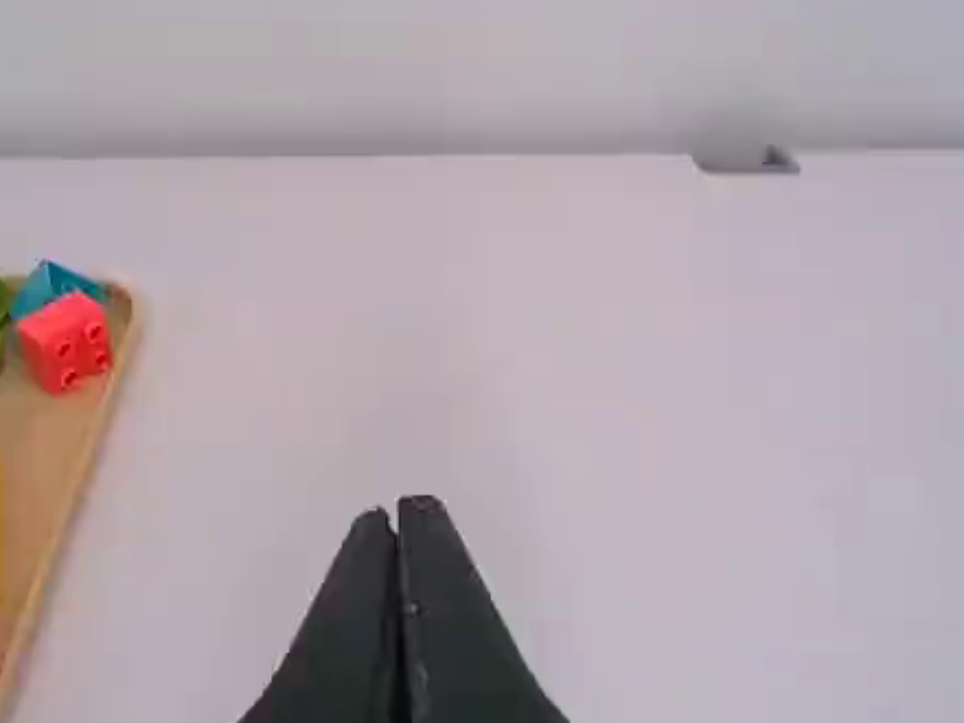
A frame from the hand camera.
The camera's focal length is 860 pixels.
[request] how far do the fingers have to go forward to get to the wooden tray at pixel x=55, y=463
I need it in cm. Leave out the unit.
[reply] 19.6
[request] How far does the wooden tray at pixel x=55, y=463 sit to either side of the jaws? I need it in cm.
[reply] left by 13.6
